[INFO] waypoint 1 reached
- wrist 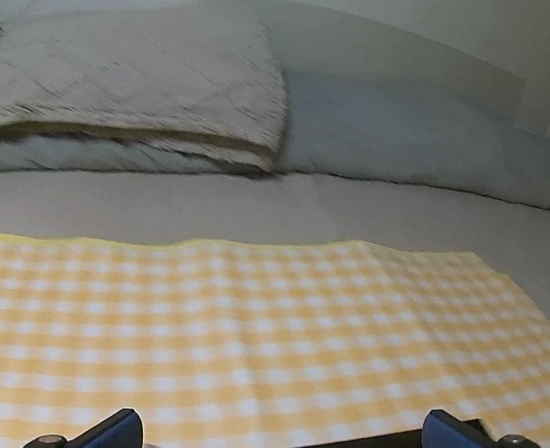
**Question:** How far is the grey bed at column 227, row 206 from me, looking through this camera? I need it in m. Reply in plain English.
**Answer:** Approximately 0.751 meters.

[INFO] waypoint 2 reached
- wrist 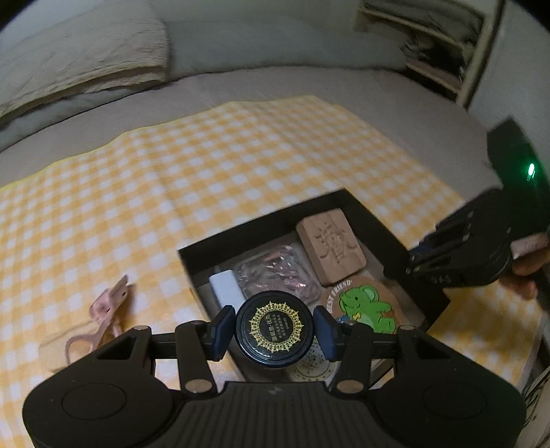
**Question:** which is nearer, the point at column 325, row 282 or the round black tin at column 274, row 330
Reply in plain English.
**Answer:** The closer one is the round black tin at column 274, row 330.

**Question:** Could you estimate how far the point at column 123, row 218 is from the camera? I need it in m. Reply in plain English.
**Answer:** Somewhere near 0.308 meters.

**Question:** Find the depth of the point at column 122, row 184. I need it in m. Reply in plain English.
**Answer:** About 0.346 meters.

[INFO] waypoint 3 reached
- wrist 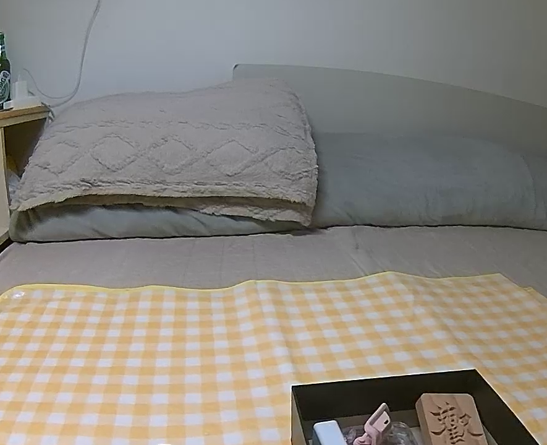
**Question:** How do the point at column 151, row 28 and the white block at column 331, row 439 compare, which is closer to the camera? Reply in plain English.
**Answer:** Going with the white block at column 331, row 439.

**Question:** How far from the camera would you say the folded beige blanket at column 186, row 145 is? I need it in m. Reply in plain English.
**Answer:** 1.023 meters, roughly.

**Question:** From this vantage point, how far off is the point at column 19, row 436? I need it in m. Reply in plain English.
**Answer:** That's 0.392 meters.

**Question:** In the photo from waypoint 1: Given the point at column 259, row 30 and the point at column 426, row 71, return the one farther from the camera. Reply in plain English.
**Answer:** The point at column 426, row 71 is the farther one.

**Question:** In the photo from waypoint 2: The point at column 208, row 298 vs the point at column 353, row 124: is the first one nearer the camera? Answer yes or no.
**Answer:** yes

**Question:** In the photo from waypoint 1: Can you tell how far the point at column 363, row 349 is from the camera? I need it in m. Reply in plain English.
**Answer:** It's roughly 0.461 meters from the lens.

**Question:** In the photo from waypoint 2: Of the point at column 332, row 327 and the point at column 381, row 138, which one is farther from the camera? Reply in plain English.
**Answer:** That would be the point at column 381, row 138.

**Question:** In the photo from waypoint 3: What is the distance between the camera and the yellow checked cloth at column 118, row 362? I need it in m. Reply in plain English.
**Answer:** It's about 0.553 meters away.

